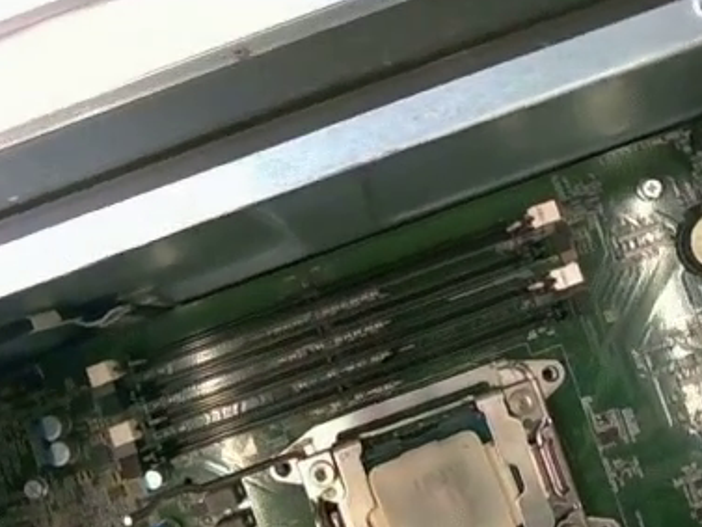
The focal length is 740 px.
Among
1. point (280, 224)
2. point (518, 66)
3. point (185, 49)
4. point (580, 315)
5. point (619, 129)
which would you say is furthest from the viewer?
point (185, 49)

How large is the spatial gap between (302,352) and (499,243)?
0.074m

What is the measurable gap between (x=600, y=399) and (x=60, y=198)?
19.2 centimetres

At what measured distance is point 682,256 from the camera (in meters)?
0.242

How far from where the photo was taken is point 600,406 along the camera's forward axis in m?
0.240

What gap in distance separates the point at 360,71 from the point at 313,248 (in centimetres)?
14.5

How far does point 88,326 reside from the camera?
23.8 centimetres

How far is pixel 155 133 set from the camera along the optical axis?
0.099 metres

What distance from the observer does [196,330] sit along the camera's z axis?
0.812 ft

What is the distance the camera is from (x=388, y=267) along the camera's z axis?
0.244m

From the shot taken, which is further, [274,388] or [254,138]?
[274,388]

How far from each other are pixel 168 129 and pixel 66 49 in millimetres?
213

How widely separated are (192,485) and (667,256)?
0.575 ft

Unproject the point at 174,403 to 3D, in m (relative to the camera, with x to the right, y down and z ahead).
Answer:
(-0.059, 0.046, 0.244)

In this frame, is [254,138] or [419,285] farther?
[419,285]

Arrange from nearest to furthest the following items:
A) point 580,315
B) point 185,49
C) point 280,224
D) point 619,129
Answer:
point 280,224
point 619,129
point 580,315
point 185,49

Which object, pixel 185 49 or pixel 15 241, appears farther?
pixel 185 49

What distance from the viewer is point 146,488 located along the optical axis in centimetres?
24.4

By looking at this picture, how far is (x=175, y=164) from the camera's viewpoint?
100mm

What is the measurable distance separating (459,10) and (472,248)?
0.493 ft

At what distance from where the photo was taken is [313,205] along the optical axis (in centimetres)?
18.0

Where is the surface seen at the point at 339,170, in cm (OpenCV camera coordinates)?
(-0.1, -1.2, 9.9)

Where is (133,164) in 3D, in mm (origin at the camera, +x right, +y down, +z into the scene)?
(-29, -13, 100)
